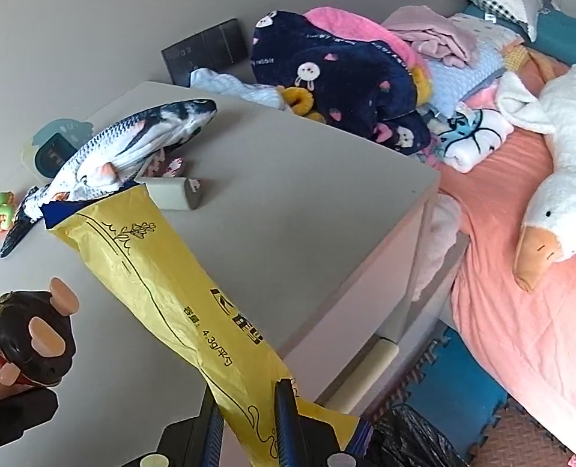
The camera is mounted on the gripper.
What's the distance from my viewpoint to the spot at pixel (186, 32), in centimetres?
57.3 cm
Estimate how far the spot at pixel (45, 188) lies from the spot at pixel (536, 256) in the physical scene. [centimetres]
71.3 cm
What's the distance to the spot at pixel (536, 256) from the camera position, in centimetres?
52.5 cm
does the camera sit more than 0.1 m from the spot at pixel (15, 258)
Yep
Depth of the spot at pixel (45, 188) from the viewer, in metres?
0.339 m
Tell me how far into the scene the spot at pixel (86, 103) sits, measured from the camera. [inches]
19.7 in
